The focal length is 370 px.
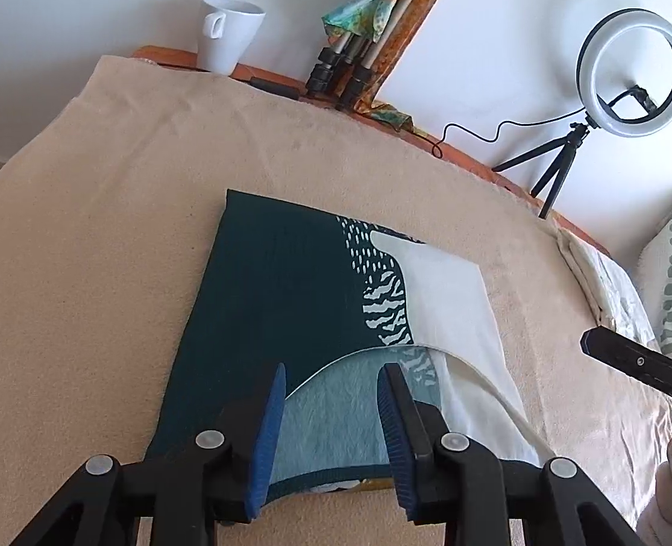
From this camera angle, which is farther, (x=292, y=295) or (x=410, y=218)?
(x=410, y=218)

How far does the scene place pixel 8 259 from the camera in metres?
0.169

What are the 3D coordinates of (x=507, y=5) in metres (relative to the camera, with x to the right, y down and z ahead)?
(0.262, -0.401, 0.406)

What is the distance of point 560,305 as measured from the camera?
44.0cm

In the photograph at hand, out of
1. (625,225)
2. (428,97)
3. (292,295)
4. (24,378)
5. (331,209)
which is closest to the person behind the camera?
(24,378)

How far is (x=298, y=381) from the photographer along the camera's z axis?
0.205 m

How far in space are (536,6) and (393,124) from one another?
12.53 inches

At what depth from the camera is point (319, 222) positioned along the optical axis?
0.947 feet

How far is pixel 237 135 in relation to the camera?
34.4 cm

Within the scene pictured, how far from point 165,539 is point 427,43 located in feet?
1.964

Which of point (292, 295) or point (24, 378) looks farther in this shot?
point (292, 295)

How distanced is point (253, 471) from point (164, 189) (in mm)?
251

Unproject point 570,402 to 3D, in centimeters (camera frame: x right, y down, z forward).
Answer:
(25.6, 14.0, 32.7)

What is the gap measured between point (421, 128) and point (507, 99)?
0.166m

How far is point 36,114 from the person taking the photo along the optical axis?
46.8cm

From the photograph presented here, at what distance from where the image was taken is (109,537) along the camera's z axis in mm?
46

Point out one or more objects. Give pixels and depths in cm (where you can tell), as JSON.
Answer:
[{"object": "colourful scarf", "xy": [358, 13], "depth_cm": 38.2}, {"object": "small sleeveless garment", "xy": [298, 314], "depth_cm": 23.4}, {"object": "beige blanket", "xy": [50, 290], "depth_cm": 17.7}, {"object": "ring light", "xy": [635, 73]}, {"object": "white mug", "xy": [228, 34], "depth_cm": 36.9}]

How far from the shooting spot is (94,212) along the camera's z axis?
22.2 centimetres
